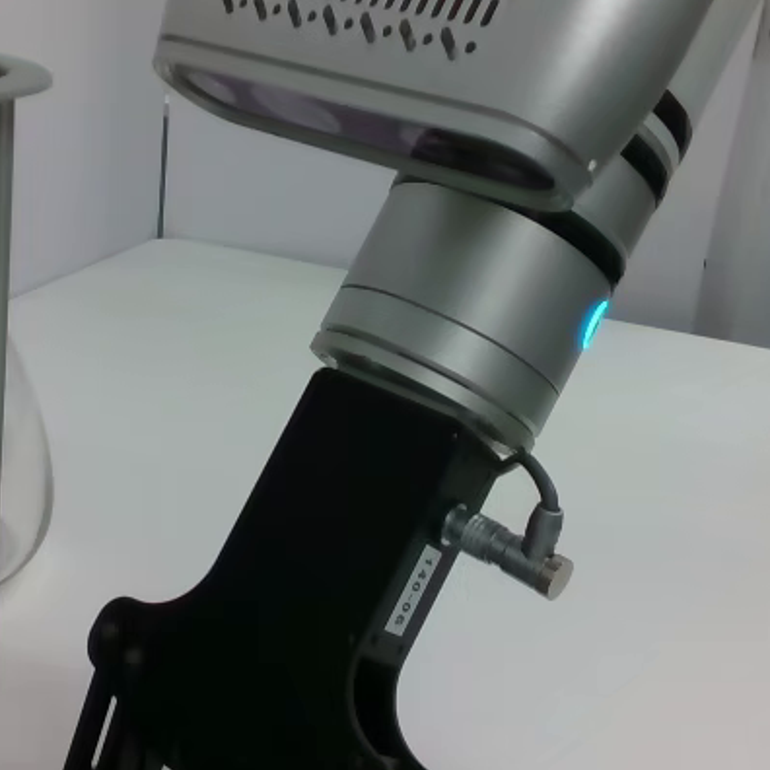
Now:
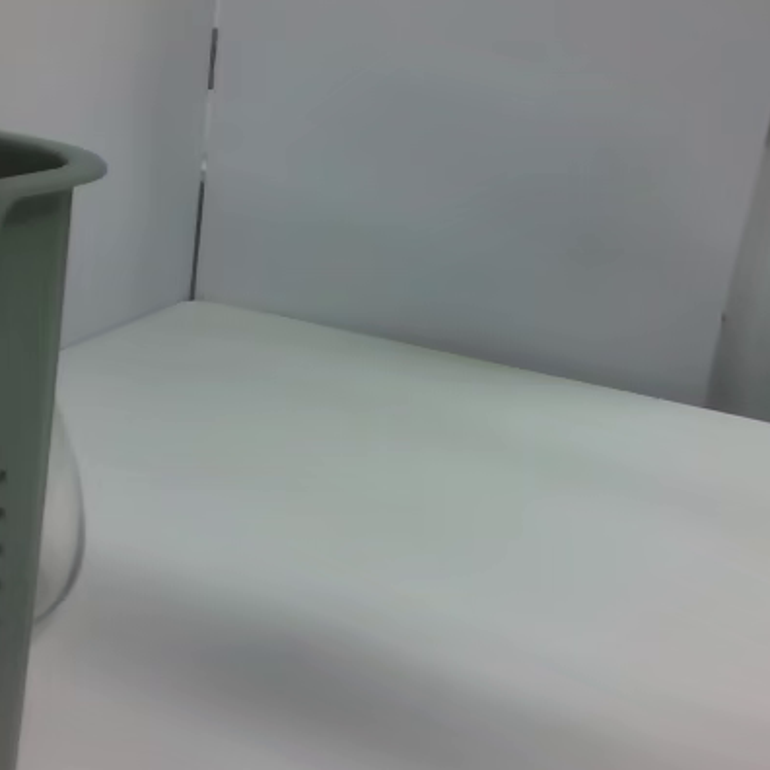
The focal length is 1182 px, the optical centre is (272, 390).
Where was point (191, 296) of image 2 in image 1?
[159, 234]
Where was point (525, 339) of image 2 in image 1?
hidden
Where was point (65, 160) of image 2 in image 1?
[4, 71]
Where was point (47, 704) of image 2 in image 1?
[18, 670]
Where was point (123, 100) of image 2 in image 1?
[78, 25]
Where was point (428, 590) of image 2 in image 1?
hidden
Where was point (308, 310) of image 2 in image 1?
[281, 244]
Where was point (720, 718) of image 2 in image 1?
[728, 655]
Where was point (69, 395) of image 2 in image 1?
[33, 340]
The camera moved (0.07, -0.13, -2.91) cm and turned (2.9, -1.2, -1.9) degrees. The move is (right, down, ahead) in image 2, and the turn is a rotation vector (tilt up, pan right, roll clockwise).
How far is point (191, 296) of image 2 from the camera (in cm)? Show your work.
Same point in image 1: (159, 234)
Lens distortion: small
Corrected for the turn = (159, 234) rotated by (-2.9, 1.2, 1.9) degrees = (189, 292)
Parallax in y = 292 - 296 = -4 px, too small to triangulate
Estimated depth: about 92.3 cm
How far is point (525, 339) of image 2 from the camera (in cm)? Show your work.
Same point in image 1: hidden, so can't triangulate
Estimated depth: about 84.3 cm
